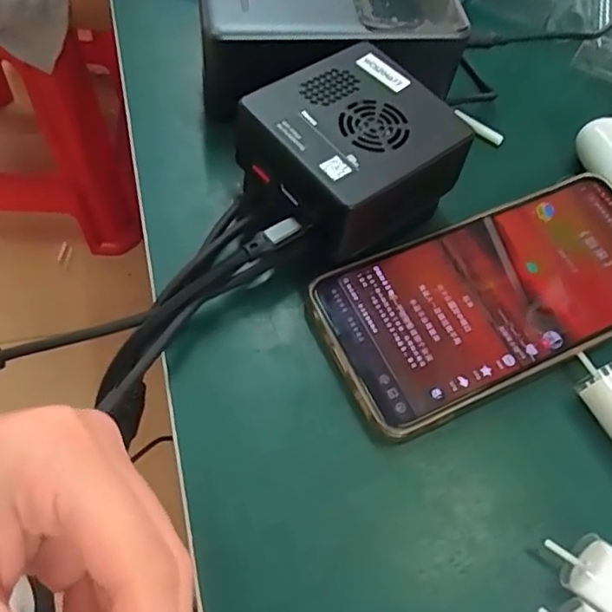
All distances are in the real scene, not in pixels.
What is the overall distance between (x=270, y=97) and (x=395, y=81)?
58 millimetres

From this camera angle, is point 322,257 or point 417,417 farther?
point 322,257

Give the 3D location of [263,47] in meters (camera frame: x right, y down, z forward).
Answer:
(-0.020, -0.121, 0.271)

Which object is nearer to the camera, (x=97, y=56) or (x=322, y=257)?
(x=322, y=257)

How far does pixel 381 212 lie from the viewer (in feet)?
0.803

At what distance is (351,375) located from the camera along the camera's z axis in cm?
23.2

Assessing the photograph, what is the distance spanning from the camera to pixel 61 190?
3.360 feet

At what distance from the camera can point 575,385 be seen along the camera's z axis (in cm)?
24.2

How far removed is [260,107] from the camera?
24.2 cm

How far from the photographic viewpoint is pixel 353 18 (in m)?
0.278

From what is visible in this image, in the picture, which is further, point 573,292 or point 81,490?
point 573,292

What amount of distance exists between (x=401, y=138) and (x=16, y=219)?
983mm

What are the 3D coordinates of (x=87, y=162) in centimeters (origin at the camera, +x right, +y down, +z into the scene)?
(-47.3, -31.1, 126.2)

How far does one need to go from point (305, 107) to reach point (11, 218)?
0.956 meters

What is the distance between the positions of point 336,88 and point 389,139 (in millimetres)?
35

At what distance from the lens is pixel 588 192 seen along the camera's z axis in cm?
28.5

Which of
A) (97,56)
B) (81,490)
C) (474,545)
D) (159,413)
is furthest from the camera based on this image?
(97,56)

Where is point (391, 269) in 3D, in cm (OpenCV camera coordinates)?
(3.7, -1.6, 25.5)

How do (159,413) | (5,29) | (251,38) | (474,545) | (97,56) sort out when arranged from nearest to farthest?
(474,545) < (159,413) < (251,38) < (5,29) < (97,56)

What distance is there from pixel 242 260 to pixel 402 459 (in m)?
0.101

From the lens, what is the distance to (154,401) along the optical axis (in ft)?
0.788

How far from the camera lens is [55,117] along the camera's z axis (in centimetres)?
120.9

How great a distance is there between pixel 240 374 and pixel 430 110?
0.458 ft
